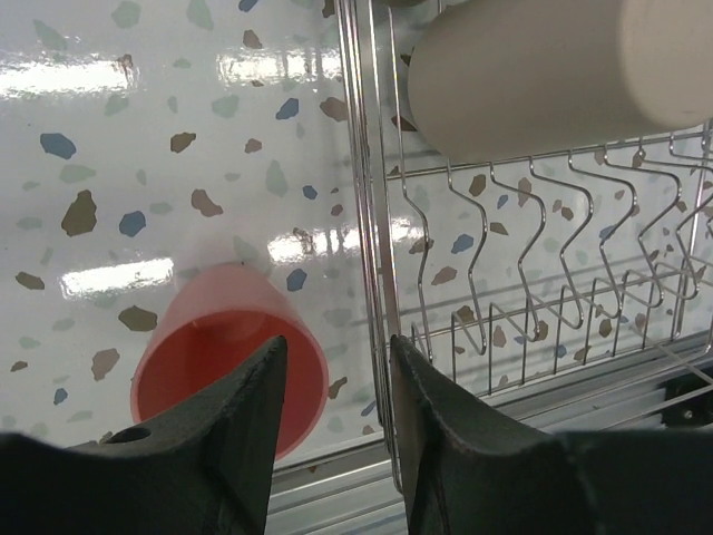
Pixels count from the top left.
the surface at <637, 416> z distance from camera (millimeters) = 425
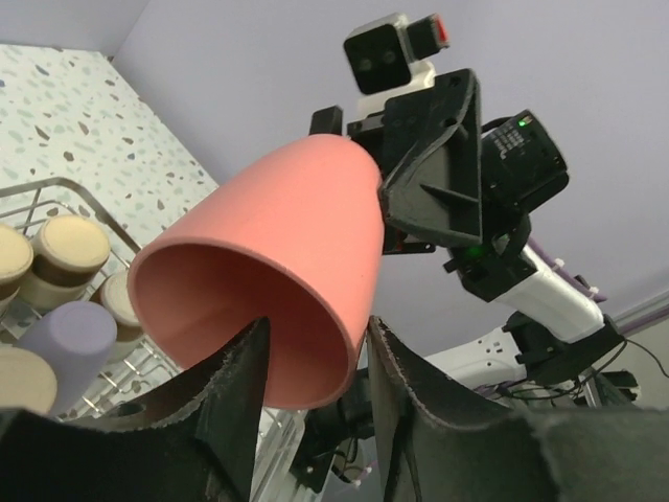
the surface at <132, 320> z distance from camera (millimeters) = 401
